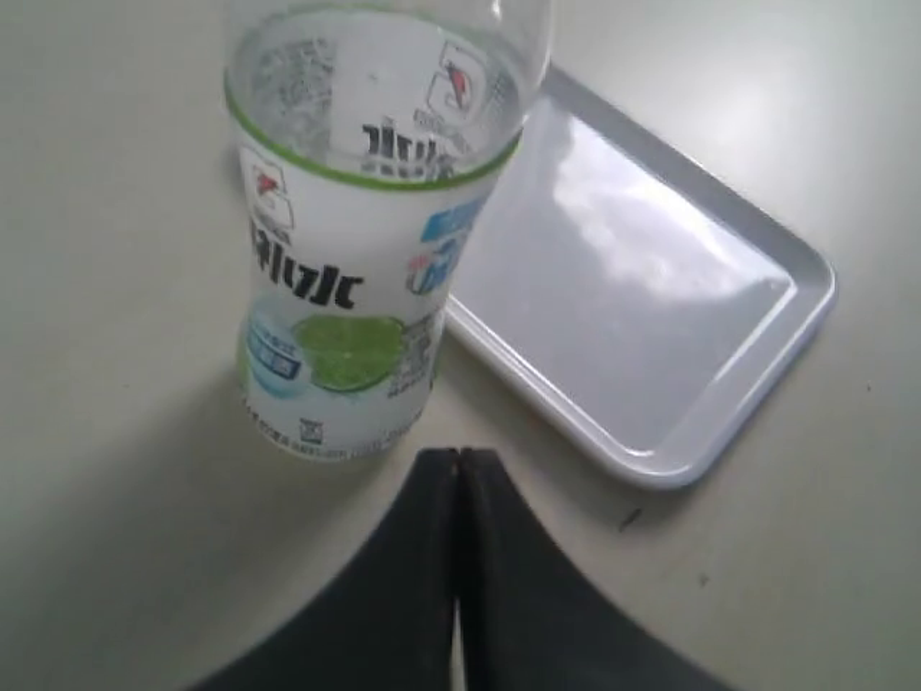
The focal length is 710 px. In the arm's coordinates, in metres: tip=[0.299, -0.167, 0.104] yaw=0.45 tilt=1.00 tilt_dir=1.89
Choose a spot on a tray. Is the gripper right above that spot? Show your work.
Tray: at (635, 298)
Going straight down, the gripper lands at: (377, 652)
Offset right in the image ~ 0.108 m
Offset up in the image ~ 0.155 m
Image right, in the arm's axes = (cos(yaw), sin(yaw)) = (cos(0.45), sin(0.45)) = (0.900, 0.435)
Image up, in the arm's axes = (-sin(yaw), cos(yaw)) = (-0.435, 0.900)
Move = offset right * image right + offset up * image up = 0.108 * (0.900, 0.435) + 0.155 * (-0.435, 0.900) = (0.030, 0.186) m
New position = tip + move = (0.299, -0.167) + (0.030, 0.186) = (0.329, 0.019) m
Length of the move = sqrt(0.030**2 + 0.186**2) = 0.188 m
Lined up (within 0.02 m)? 0.188 >= 0.02, so no
